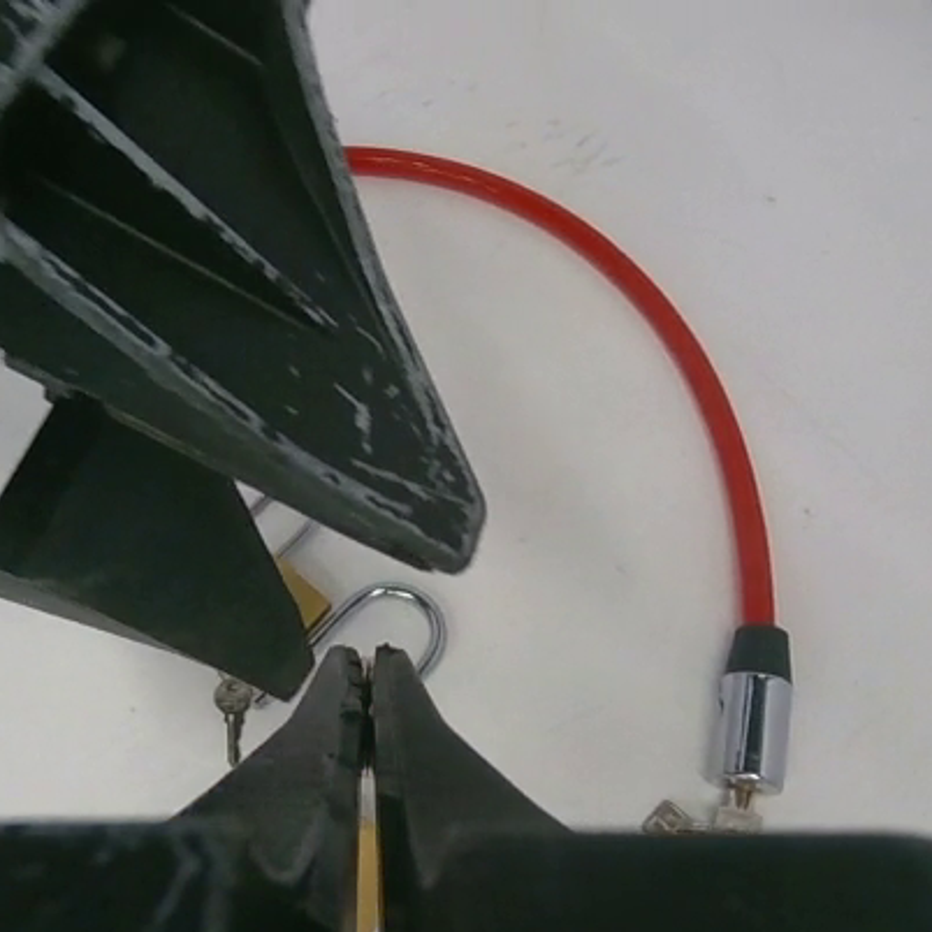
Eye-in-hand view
- If the fingers spread to 1 cm, is the silver cylinder too wide for them? (Y/N)
- Y.
- In relation to the silver cylinder, is the small silver key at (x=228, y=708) right or left in the image?
- Left.
